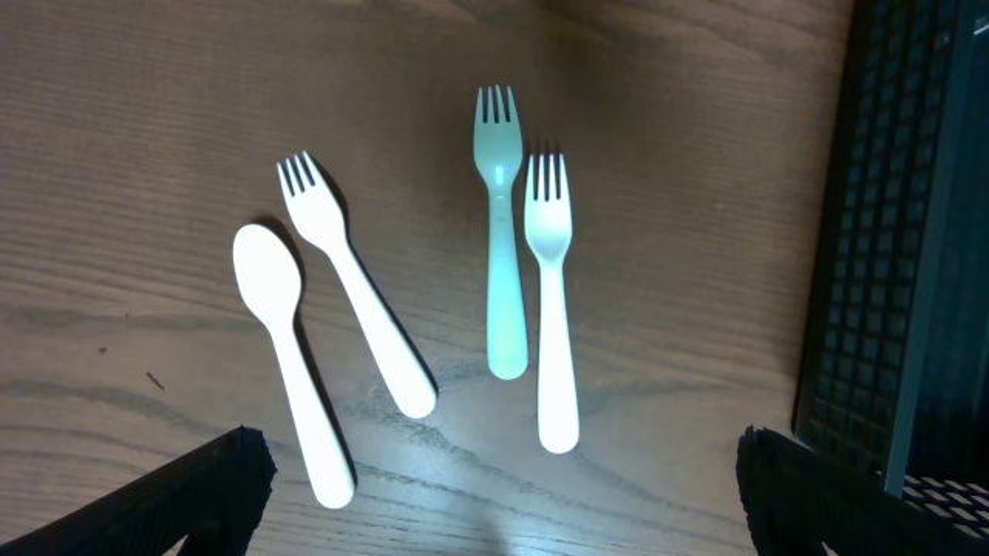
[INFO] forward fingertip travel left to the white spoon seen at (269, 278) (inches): 6.8
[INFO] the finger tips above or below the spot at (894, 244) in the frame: below
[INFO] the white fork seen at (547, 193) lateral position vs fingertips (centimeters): 2.7 to the right
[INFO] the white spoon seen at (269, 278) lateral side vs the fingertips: left
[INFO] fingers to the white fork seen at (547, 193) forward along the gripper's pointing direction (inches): 7.7
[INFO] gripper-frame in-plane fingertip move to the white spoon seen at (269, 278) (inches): 4.9 to the left and 1.8 down
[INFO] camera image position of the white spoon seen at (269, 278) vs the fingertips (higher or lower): higher
